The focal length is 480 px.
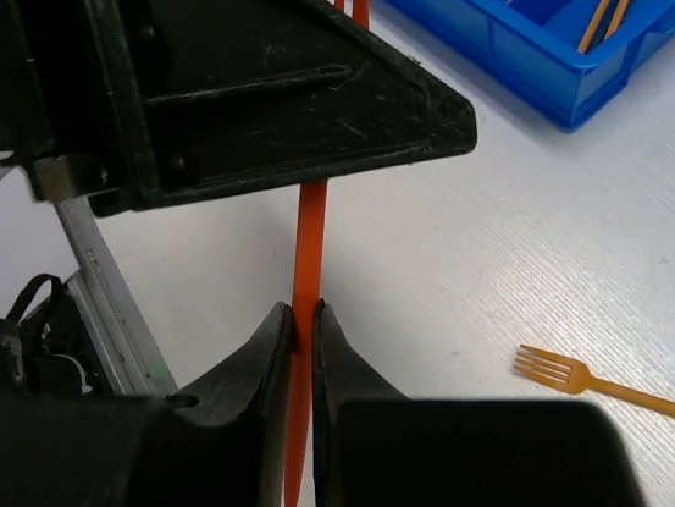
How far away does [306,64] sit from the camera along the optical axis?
114mm

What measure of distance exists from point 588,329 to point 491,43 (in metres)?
0.22

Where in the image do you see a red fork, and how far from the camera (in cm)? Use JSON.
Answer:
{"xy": [313, 243], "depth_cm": 13.8}

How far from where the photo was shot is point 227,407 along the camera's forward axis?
0.230 feet

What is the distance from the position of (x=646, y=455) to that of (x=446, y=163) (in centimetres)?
24.3

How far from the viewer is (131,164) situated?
0.11 meters

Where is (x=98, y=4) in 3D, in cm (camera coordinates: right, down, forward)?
(-5.0, -5.2, 9.9)

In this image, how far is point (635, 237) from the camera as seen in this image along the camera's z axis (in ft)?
1.09

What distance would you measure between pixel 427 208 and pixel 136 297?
28.6 centimetres

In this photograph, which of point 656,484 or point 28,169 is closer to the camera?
point 28,169

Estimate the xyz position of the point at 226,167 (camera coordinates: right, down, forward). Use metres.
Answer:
(-0.028, -0.021, 0.118)

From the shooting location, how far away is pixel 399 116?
0.12 meters

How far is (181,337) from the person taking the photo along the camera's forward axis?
424mm

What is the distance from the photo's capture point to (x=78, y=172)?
3.91 inches

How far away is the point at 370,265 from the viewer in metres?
0.39

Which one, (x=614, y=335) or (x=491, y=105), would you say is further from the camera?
(x=491, y=105)

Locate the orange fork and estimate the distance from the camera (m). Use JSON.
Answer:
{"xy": [606, 384], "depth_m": 0.307}

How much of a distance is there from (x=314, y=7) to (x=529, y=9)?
34.0 cm

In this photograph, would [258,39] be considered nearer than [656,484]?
Yes
